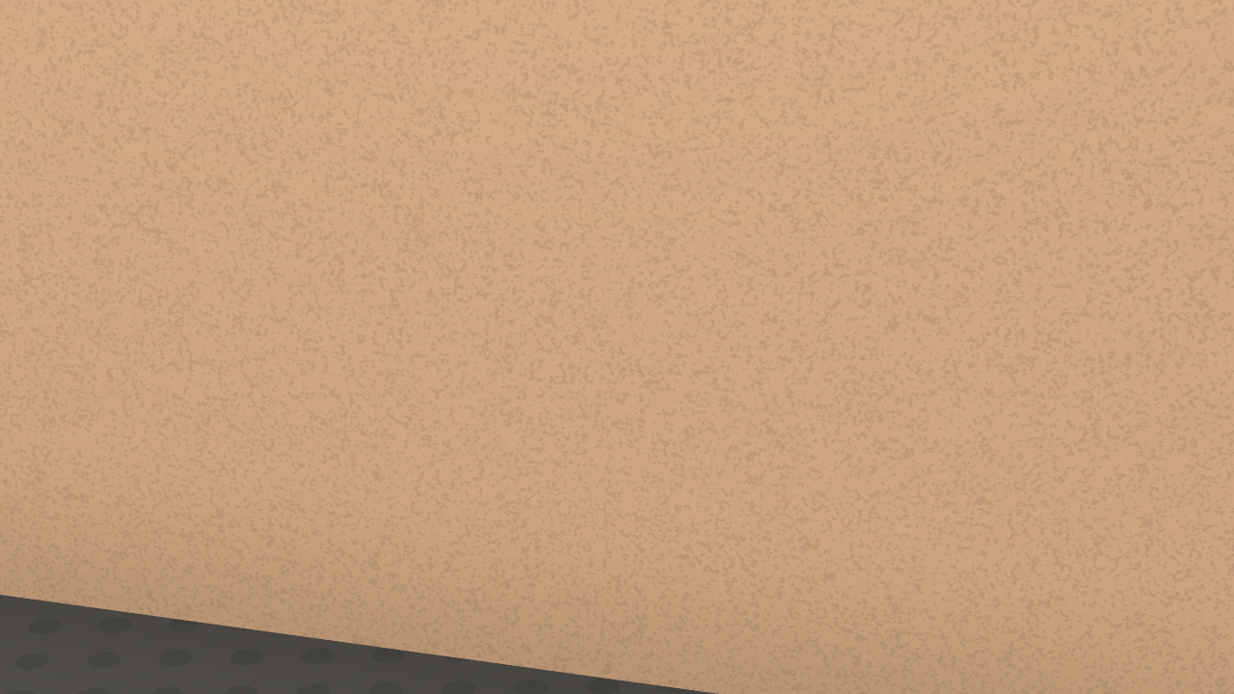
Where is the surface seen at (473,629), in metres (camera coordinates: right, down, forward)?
(-0.030, 0.060, 0.444)

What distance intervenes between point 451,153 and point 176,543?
0.11 meters

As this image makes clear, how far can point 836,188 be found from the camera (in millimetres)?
391

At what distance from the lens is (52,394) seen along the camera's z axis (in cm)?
44.8

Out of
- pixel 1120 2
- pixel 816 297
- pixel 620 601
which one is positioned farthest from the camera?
pixel 620 601

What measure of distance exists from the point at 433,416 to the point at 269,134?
0.07 meters

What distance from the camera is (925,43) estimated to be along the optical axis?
1.239ft

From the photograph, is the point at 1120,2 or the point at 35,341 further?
the point at 35,341

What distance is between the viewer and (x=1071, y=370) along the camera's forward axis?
1.290 feet

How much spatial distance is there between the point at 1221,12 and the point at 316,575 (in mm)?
216

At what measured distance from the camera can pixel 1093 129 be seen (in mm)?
376

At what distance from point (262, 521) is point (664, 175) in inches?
4.70

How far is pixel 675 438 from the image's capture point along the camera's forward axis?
1.369ft

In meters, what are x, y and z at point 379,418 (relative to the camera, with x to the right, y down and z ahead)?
(-0.049, 0.015, 0.431)

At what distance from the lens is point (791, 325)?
40.3 cm

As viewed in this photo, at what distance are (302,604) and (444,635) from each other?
0.03 m

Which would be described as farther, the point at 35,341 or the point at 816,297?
the point at 35,341

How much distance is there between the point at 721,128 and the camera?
392mm

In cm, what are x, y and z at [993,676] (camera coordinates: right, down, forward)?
(7.5, 6.6, 42.0)

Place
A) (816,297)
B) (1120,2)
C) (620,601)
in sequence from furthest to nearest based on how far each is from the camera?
(620,601)
(816,297)
(1120,2)

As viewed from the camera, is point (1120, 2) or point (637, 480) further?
point (637, 480)

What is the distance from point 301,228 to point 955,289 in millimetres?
130

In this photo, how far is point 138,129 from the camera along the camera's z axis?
0.42 m
